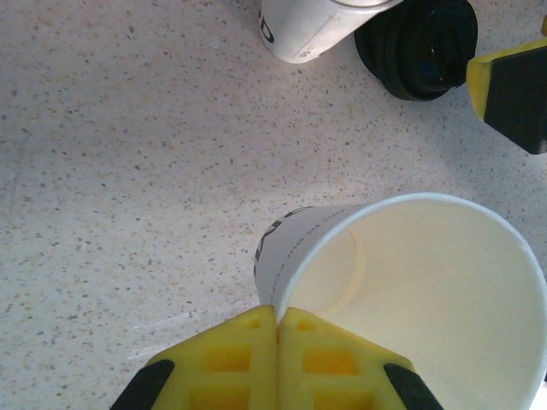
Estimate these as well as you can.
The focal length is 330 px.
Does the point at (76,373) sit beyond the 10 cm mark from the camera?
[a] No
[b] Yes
[b] Yes
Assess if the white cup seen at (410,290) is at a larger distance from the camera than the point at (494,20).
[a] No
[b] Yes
[a] No
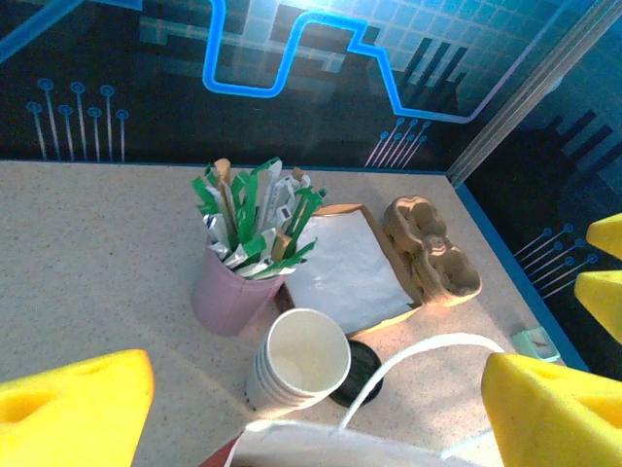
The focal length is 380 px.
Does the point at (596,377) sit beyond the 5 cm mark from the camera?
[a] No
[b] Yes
[b] Yes
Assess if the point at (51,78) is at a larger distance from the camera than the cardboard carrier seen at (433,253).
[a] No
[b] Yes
[a] No
